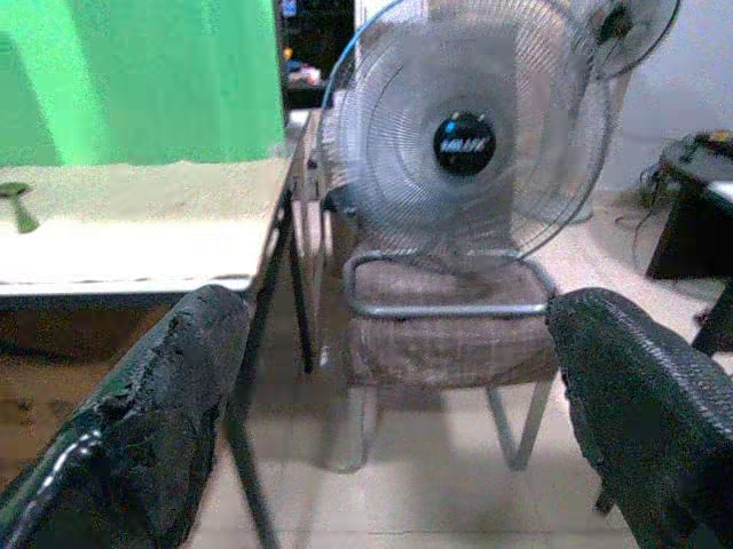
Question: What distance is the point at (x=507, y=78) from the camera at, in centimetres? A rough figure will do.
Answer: Approx. 64 cm

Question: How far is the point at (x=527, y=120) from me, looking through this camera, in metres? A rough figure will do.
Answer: Approx. 0.66 m

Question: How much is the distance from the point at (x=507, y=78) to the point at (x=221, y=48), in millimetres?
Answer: Approx. 384 mm

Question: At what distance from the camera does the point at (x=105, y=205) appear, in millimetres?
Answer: Approx. 550 mm

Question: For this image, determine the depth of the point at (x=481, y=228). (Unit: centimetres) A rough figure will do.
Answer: Approx. 78 cm

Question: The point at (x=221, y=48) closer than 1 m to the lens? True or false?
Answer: True

